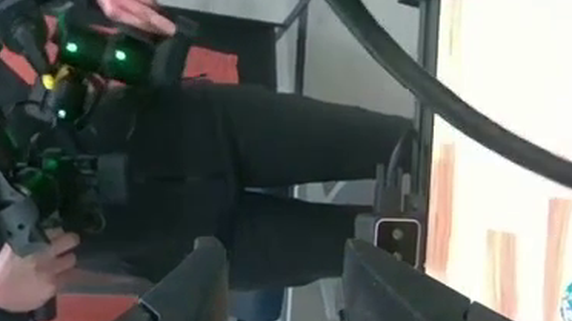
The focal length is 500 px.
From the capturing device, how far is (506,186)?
1.174 feet

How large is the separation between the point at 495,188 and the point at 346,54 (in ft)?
5.135

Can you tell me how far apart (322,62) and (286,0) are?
436mm

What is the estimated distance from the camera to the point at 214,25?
2.167 metres

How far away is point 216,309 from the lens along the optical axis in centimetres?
7.9

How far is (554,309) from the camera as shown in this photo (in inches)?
12.79

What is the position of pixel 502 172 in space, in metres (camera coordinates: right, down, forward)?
(0.149, 0.009, 0.362)

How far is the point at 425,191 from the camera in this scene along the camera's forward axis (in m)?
0.419

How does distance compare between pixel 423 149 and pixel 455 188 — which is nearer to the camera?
pixel 455 188

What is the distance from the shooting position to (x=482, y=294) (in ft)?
1.212

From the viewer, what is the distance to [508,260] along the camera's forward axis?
0.354m

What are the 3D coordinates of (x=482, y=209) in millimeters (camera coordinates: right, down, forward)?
(140, 36, 373)

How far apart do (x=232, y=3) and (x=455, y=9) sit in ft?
7.903

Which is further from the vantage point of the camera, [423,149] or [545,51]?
[423,149]

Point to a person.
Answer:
[168, 169]

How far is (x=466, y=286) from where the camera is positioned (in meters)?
0.381

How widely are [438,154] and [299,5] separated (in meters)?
1.889
